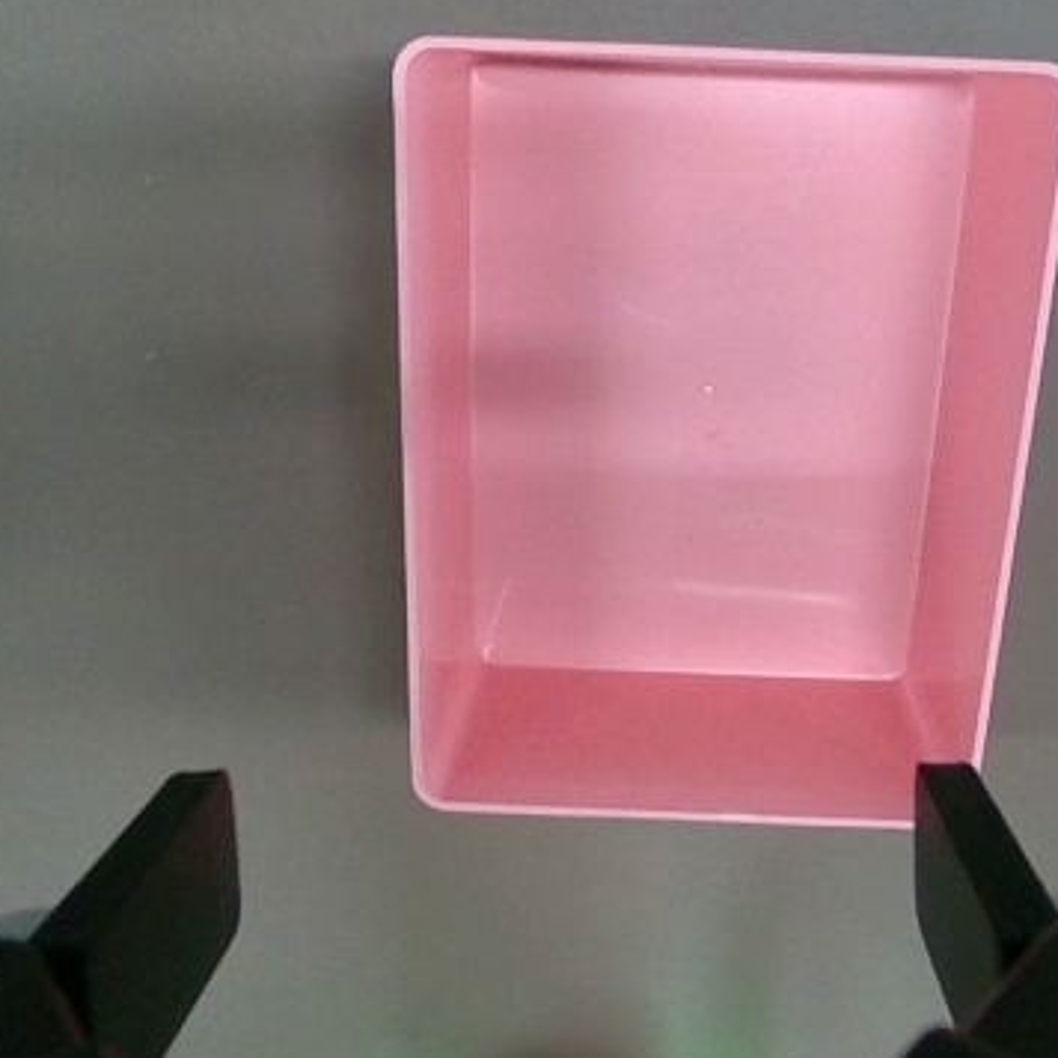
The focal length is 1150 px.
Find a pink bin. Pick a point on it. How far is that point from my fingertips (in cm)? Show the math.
Where the fingertips would meet: at (575, 785), depth: about 16.4 cm
Pink bin: at (726, 289), depth: about 52.3 cm
Forward = object depth - fingertip depth = 52.3 - 16.4 = 35.9 cm
Right of the fingertips: about 4.5 cm
Down from the fingertips: about -9.5 cm
Straight-line distance = sqrt(forward^2 + right^2 + down^2) = sqrt(35.9^2 + 4.5^2 + (-9.5)^2) = 37.4 cm
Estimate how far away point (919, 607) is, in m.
0.56
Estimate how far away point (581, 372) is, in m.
0.54
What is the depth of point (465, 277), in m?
0.52
